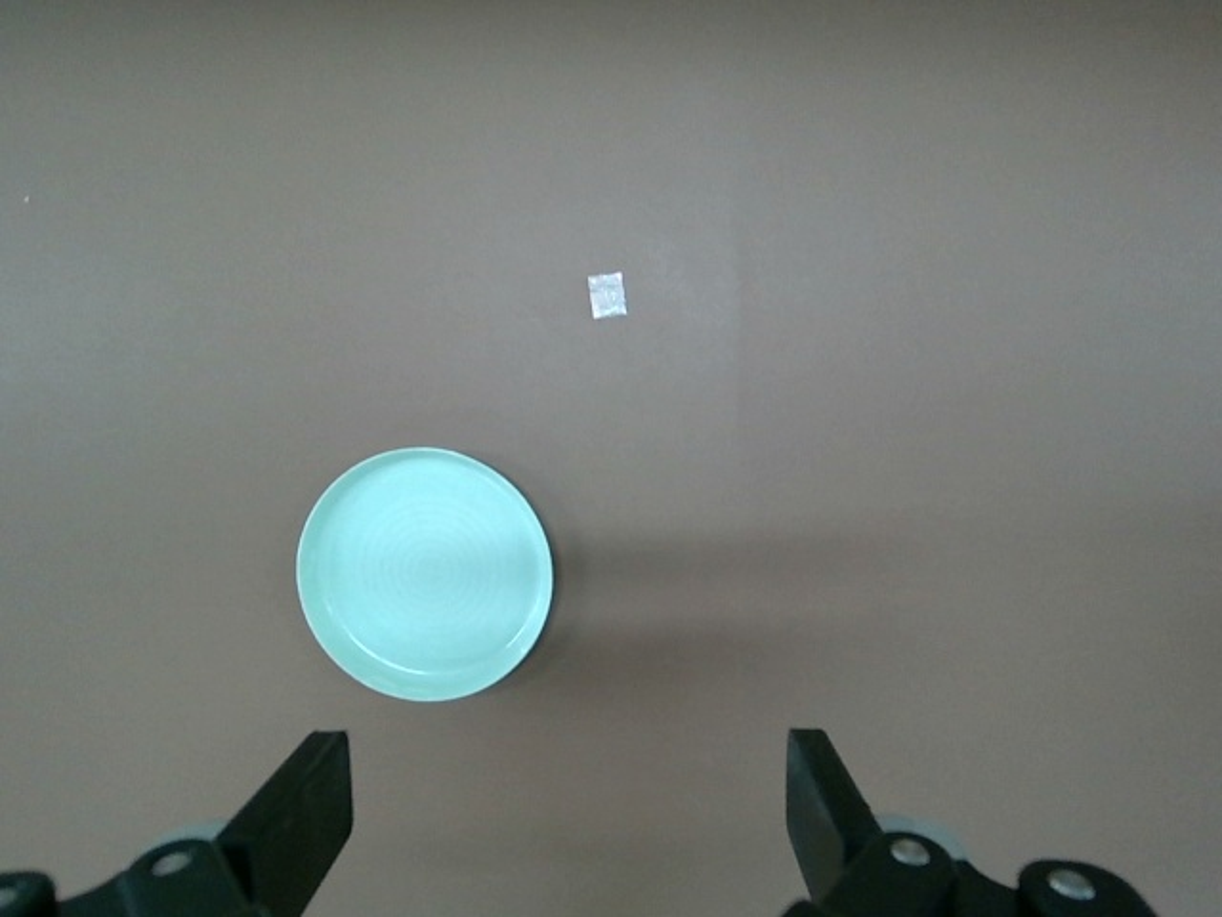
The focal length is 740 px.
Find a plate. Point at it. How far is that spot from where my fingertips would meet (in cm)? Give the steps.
Where the fingertips would meet: pixel (570, 746), depth ≈ 16.4 cm
Plate: pixel (422, 553), depth ≈ 53.8 cm
Forward = object depth − fingertip depth = 53.8 − 16.4 = 37.4 cm
Right of the fingertips ≈ -13.1 cm
Down from the fingertips ≈ 0.0 cm
Distance = √(forward² + right² + down²) = √(37.4² + (-13.1)² + 0.0²) = 39.6 cm
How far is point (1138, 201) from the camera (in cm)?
50.0
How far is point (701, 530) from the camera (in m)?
0.54
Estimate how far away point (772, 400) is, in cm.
52.3
